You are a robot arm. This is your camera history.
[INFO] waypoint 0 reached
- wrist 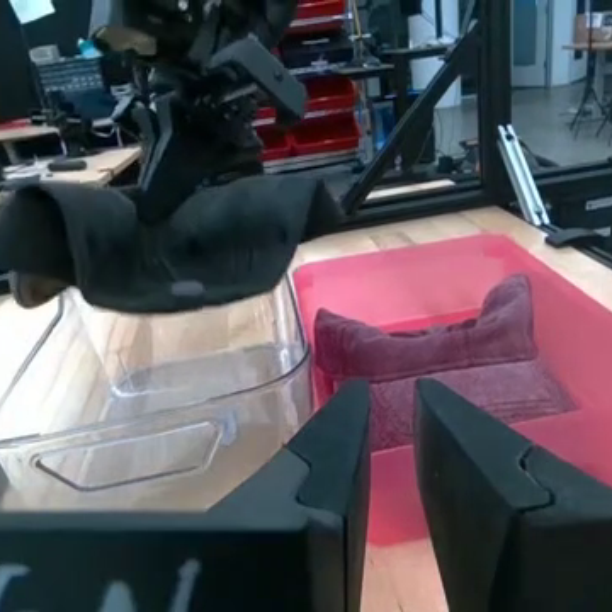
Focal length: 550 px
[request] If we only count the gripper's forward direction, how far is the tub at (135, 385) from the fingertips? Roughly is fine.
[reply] 321 millimeters
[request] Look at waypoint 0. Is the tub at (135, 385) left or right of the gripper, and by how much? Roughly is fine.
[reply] Left: 188 millimeters
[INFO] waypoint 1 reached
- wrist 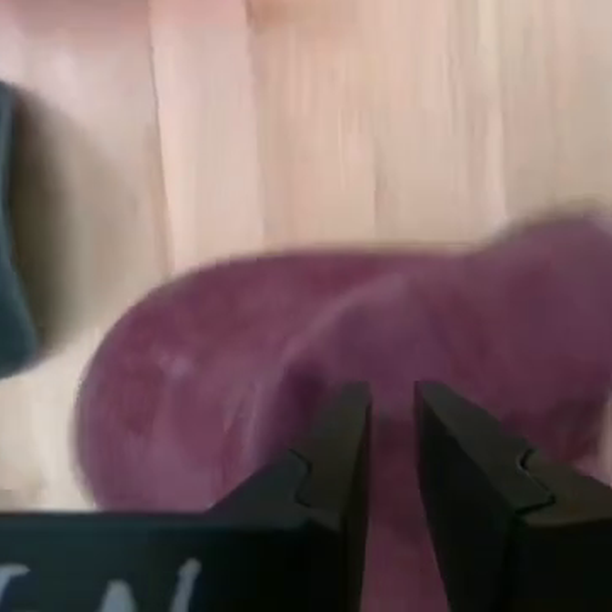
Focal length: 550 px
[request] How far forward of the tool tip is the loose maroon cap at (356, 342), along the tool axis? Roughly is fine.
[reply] 53 millimeters
